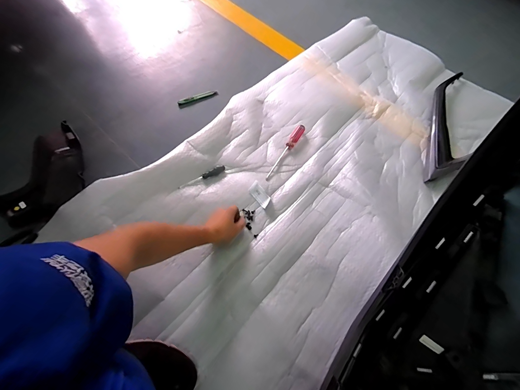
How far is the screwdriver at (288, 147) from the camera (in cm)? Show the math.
Opposite edges: (303, 125), (265, 179)
True size parallel to the image plane ~ 20.2 cm
Size in pixels = sqrt((303 - 265)**2 + (179 - 125)**2) = 66 px
Focal length ~ 270 px
Depth = focal length * true size / size in pixels = 270 * 20.2 / 66 = 82.6 cm
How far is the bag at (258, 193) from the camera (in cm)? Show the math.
Opposite edges: (251, 185), (267, 205)
True size parallel to the image plane ~ 7.3 cm
Size in pixels = sqrt((267 - 251)**2 + (205 - 185)**2) = 26 px
Depth = focal length * true size / size in pixels = 270 * 7.3 / 26 = 75.8 cm
